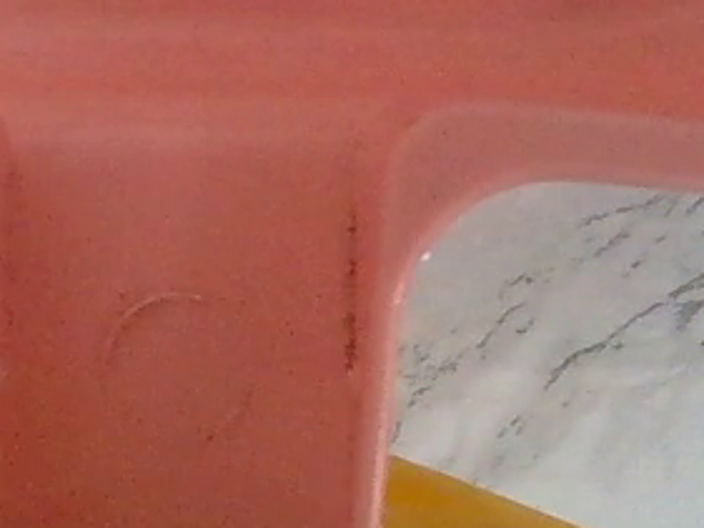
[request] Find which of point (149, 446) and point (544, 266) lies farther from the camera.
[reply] point (544, 266)
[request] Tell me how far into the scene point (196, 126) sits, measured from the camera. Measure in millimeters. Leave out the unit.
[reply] 56
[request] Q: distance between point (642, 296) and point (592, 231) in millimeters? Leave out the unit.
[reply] 11
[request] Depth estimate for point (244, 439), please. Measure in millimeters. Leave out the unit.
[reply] 61
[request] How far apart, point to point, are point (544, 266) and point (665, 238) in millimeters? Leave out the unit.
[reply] 14
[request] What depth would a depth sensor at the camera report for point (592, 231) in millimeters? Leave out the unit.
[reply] 120
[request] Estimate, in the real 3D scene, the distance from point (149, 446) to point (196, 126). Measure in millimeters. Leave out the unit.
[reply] 20
